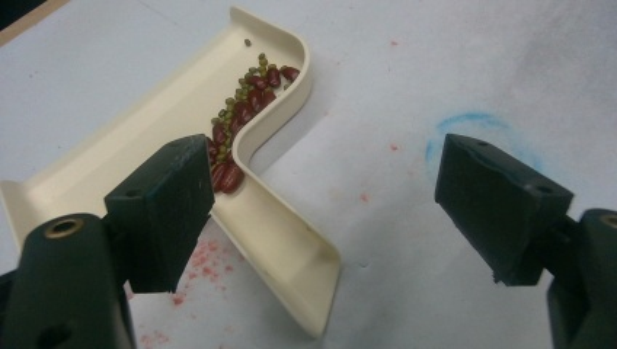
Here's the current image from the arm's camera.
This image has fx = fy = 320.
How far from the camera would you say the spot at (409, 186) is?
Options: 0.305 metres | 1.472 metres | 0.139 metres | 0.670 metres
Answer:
0.139 metres
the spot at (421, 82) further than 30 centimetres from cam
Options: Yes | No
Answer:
No
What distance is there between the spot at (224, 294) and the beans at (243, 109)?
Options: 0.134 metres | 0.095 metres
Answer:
0.095 metres
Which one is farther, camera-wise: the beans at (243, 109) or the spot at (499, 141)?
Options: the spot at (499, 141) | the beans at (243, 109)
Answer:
the beans at (243, 109)
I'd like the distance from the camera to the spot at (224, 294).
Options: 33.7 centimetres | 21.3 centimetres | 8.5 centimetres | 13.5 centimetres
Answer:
13.5 centimetres
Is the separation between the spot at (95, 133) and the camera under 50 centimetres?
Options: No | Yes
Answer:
Yes
